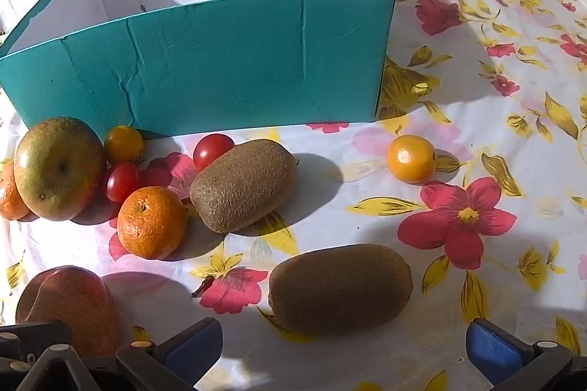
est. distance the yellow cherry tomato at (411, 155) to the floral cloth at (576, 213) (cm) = 14.5
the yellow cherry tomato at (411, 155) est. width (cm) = 3.3
